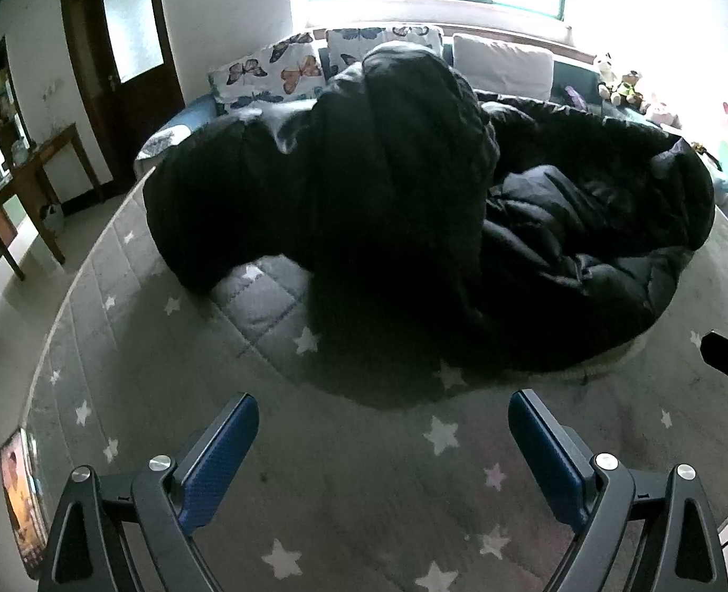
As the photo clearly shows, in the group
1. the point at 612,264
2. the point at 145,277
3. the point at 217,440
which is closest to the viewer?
the point at 217,440

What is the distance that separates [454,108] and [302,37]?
200.9 centimetres

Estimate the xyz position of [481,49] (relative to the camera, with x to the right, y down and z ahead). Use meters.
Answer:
(0.691, -1.505, 1.467)

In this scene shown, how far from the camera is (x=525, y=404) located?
0.307 ft

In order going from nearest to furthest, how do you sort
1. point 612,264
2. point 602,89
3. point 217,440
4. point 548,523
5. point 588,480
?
1. point 588,480
2. point 217,440
3. point 548,523
4. point 612,264
5. point 602,89

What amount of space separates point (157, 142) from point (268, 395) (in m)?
1.611

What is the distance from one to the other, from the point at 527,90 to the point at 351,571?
231.0 cm

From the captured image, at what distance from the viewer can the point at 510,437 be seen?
0.188m

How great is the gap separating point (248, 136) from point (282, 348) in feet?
0.524

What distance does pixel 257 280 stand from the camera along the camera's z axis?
0.995ft

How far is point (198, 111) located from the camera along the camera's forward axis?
148.3 centimetres

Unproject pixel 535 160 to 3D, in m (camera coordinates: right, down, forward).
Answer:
(0.183, -0.148, 0.295)

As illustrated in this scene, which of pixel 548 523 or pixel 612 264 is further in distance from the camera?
pixel 612 264

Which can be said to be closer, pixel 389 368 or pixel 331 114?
pixel 331 114

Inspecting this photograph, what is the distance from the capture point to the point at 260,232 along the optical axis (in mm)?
194

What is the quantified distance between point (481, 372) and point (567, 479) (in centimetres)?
16.4

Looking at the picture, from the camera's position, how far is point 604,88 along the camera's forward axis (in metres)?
1.479

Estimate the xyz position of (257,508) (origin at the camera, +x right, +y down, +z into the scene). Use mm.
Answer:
(-73, 139, 174)

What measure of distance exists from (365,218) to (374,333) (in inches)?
4.18

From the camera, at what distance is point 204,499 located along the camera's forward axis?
0.067 meters

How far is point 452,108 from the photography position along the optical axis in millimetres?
155

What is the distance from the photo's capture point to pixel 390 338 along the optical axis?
249mm

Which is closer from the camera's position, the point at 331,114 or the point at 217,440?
the point at 217,440
